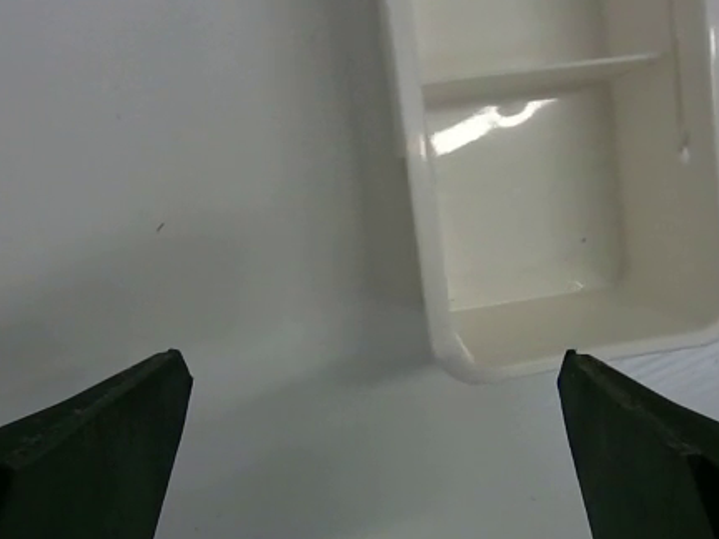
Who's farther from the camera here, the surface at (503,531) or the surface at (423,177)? The surface at (503,531) is the more distant one.
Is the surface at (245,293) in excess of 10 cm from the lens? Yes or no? Yes.
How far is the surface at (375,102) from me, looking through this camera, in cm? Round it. I'd estimate 24 cm.
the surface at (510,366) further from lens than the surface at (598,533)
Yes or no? Yes.
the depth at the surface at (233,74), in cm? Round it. Looks like 24 cm.
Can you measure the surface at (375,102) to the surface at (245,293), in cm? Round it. About 8 cm, straight-line.
